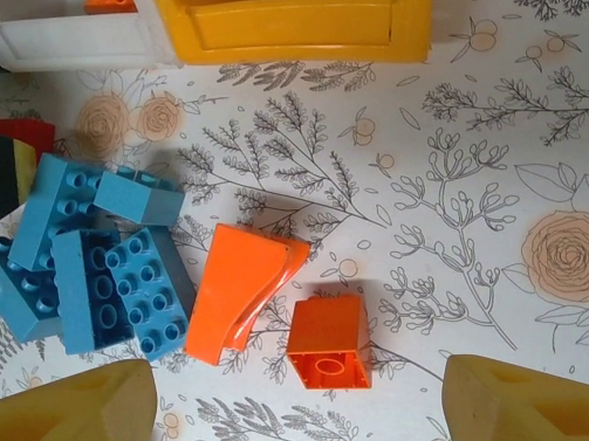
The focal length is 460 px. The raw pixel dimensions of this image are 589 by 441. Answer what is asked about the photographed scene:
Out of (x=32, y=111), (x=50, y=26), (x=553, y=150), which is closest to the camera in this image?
(x=553, y=150)

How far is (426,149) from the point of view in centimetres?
21.4

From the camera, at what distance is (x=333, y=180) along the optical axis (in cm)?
22.8

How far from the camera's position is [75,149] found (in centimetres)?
28.1

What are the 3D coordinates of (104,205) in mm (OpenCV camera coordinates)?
(-97, -8, 233)

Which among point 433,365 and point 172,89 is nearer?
point 433,365

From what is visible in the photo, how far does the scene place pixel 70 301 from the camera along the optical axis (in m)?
0.239

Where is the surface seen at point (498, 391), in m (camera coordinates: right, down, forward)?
(0.033, 0.027, 0.074)

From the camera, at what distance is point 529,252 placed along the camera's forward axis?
0.199 meters

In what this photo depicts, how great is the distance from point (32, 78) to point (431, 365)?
297 millimetres

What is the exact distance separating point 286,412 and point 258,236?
9.3 centimetres

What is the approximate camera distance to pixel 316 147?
0.760 ft

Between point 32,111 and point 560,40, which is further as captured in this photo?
point 32,111

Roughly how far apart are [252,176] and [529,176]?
13.3 centimetres

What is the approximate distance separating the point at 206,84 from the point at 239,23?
0.058 metres

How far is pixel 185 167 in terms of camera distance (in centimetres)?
25.6

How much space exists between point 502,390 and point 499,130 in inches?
6.22

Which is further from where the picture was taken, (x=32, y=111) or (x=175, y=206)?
(x=32, y=111)

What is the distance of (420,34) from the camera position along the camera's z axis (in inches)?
7.13

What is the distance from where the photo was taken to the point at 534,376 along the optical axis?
0.261 ft

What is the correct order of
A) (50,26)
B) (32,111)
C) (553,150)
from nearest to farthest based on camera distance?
(553,150)
(50,26)
(32,111)

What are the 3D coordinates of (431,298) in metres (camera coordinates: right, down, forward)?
(0.063, 0.036, 0.212)
